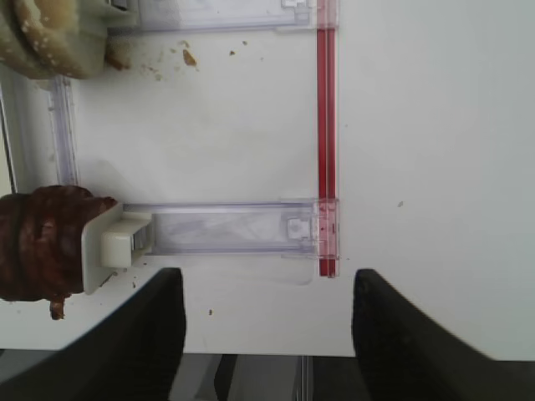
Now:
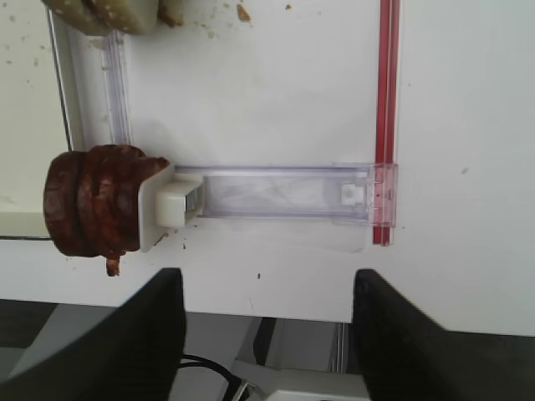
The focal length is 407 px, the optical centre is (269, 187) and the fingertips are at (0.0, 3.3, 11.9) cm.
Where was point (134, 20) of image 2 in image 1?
[76, 67]
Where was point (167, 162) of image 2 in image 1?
[115, 201]
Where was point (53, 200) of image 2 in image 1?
out of view
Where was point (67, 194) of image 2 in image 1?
[7, 238]
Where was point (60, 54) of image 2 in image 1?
[4, 95]
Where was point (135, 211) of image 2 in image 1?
[79, 253]
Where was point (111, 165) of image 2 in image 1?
[55, 207]
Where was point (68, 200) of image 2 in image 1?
[8, 244]
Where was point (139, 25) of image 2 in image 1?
[82, 71]
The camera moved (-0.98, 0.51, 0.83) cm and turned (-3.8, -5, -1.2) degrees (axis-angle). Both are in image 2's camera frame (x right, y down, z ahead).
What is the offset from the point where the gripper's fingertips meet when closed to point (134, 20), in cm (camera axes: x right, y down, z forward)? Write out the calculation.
Same point in image 1: (76, 67)
Lens distortion: small
Without the rotation = (76, 67) rotated by (3.8, 5, 1.2) degrees = (117, 38)
Parallax in y = 38 - 20 = 18 px
Pixels from centre = 38 - 187 = -149 px
Depth = (focal length * move down - pixels from centre * move ahead) / parallax = (407 * 0.51 - (-149) * 0.83) / 18 = (207.57 - (-123.67)) / 18 = 331.24 / 18 = 18.4 cm
Right of the camera = (x - centre x) * depth / focal length = (134 - 269) * 18.4 / 407 = -6.1 cm
Down from the camera = (y - centre y) * depth / focal length = (20 - 187) * 18.4 / 407 = -7.5 cm
Offset = (right, down, depth) - fingertips = (-6.1, -7.5, 18.4) - (0.0, 3.3, 11.9) = (-6.1, -10.8, 6.5) cm
Is that point where the fingertips would close? no
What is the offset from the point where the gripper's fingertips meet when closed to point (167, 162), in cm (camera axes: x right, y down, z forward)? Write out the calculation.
Same point in image 1: (115, 201)
Lens distortion: small, but the parallax is too slight for a reliable depth
Estimated depth: about 24.3 cm
Right of the camera = (x - centre x) * depth / focal length = (167 - 269) * 24.3 / 407 = -6.1 cm
Down from the camera = (y - centre y) * depth / focal length = (162 - 187) * 24.3 / 407 = -1.5 cm
Offset = (right, down, depth) - fingertips = (-6.1, -1.5, 24.3) - (0.0, 3.3, 11.9) = (-6.1, -4.8, 12.4) cm
Is that point where the fingertips would close? no
